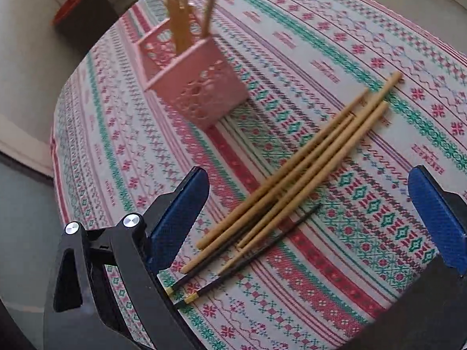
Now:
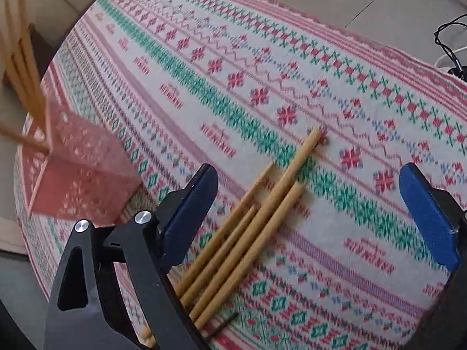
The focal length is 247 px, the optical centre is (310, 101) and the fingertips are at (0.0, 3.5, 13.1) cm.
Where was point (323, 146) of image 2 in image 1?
[400, 84]
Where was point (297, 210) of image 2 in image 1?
[381, 121]
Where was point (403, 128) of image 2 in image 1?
[449, 82]
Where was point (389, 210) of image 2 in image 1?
[441, 129]
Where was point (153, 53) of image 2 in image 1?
[264, 10]
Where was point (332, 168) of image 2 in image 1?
[405, 97]
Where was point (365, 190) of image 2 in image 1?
[426, 114]
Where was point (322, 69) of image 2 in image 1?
[400, 40]
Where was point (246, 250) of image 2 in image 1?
[339, 147]
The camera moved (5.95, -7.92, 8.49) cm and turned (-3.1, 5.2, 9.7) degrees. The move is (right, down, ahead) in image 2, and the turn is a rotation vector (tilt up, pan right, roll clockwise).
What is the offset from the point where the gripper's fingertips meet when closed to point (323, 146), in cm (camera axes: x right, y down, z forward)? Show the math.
In image 1: (400, 84)
Lens distortion: small
Without the rotation = (400, 84) rotated by (3.1, -5.2, -9.7) degrees = (371, 58)
Parallax in y = 58 - 146 = -88 px
Pixels from centre = 58 - 101 = -43 px
Depth = (focal length * move down - pixels from centre * move ahead) / parallax = (247 * (-7.92) - (-43) * 8.49) / (-88) = (-1956.24 - (-365.07)) / (-88) = -1591.17 / (-88) = 18.1 cm
Right of the camera = (x - centre x) * depth / focal length = (323 - 310) * 18.1 / 247 = 1.0 cm
Down from the camera = (y - centre y) * depth / focal length = (146 - 101) * 18.1 / 247 = 3.3 cm
Offset = (right, down, depth) - fingertips = (1.0, 3.3, 18.1) - (0.0, 3.5, 13.1) = (1.0, -0.2, 5.0) cm
Between the fingers? no
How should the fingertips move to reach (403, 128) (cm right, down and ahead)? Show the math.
In image 1: (449, 82)
Lens distortion: too large to triangulate
Depth ~ 17.1 cm
Right of the camera ~ 6.8 cm
Down from the camera ~ 2.0 cm
Offset = (right, down, depth) - fingertips = (6.8, 2.0, 17.1) - (0.0, 3.5, 13.1) = (6.8, -1.5, 4.0) cm
Between the fingers? no
